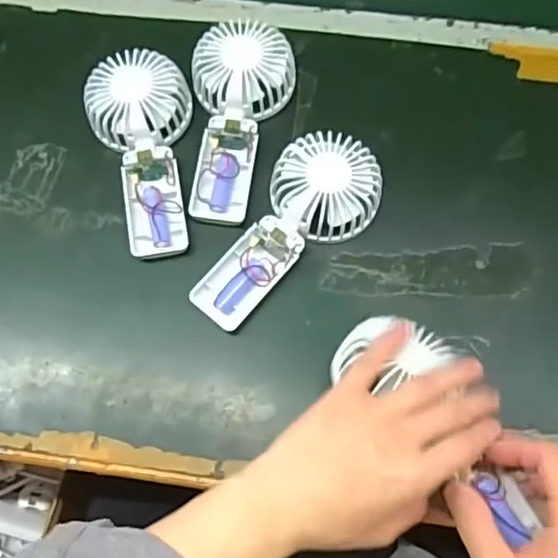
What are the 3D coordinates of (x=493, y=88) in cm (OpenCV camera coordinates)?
(18.5, -16.4, 50.9)

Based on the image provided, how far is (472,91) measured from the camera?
51.0cm

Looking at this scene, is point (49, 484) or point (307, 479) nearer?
point (307, 479)

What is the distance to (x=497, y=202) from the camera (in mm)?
482

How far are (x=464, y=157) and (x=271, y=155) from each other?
16.3 centimetres

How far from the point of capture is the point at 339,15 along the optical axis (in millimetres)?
551

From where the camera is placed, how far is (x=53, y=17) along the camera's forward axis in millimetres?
544

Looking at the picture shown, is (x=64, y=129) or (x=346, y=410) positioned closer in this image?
(x=346, y=410)

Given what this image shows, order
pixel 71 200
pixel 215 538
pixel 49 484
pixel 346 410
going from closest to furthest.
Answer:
pixel 215 538
pixel 346 410
pixel 71 200
pixel 49 484

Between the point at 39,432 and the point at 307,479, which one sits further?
the point at 39,432

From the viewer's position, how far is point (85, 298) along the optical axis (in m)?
0.455

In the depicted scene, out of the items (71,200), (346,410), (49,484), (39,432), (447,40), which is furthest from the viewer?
(49,484)

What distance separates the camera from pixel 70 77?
0.531 metres

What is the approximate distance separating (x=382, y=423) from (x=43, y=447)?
9.97 inches

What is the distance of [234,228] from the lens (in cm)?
46.5

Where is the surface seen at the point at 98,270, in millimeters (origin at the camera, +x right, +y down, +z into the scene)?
(-146, -7, 464)

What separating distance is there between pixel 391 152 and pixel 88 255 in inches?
10.53

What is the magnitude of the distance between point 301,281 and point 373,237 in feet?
0.234

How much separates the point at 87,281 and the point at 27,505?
37.0cm

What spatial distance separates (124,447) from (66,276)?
0.481 ft

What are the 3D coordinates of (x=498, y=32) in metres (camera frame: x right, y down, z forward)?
(0.199, -0.223, 0.539)

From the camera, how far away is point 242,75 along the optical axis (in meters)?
0.480

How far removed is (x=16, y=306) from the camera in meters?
0.457
